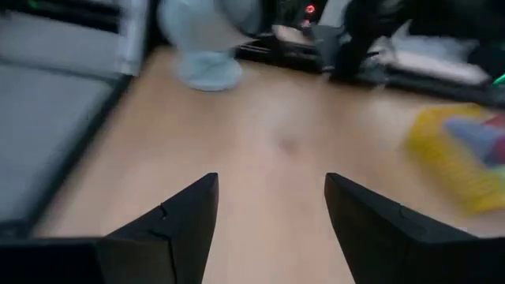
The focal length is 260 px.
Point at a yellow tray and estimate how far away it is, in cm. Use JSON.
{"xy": [476, 184], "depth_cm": 30.7}
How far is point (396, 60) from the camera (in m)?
0.519
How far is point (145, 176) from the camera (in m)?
0.264
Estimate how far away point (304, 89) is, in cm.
42.6
